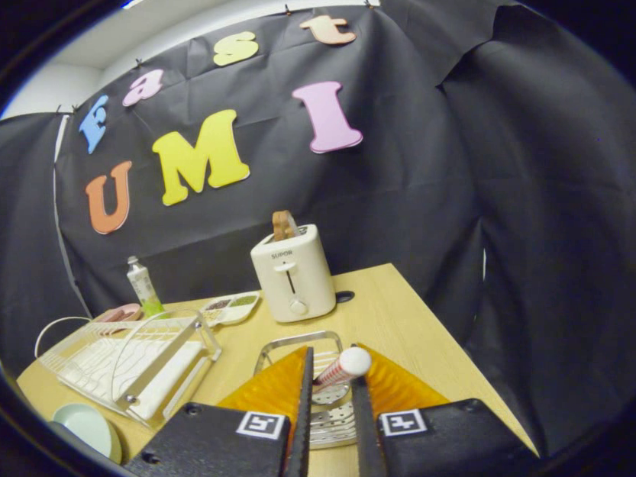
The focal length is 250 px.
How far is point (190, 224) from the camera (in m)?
0.696
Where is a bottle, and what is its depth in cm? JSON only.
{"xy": [144, 286], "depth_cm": 48.2}
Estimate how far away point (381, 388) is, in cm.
9.1
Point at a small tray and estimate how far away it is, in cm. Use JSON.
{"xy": [229, 306], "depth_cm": 54.5}
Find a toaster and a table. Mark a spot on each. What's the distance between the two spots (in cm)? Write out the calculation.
Toaster: at (294, 275), depth ≈ 39.9 cm
Table: at (401, 314), depth ≈ 37.3 cm
Gap in the image plane ≈ 18.7 cm
Depth gap = 39.9 - 37.3 = 2.6 cm
Distance = √(gap in the image plane² + depth gap²) = √(18.7² + 2.6²) = 18.9 cm
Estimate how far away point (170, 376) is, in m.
0.258
